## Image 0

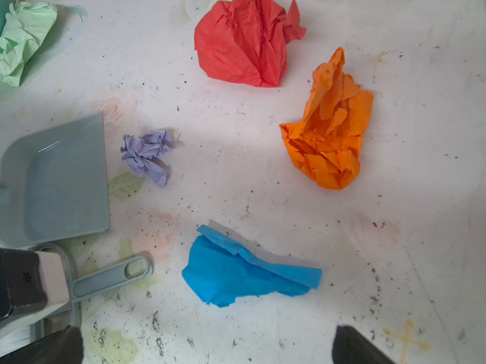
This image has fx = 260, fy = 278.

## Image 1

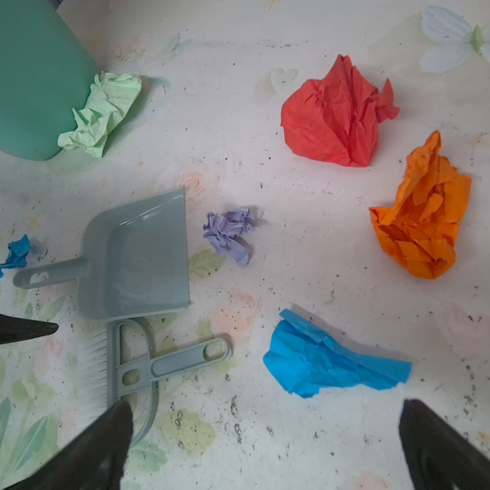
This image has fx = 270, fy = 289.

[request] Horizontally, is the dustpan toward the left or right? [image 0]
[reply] left
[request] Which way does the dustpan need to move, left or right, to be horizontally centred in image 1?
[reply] right
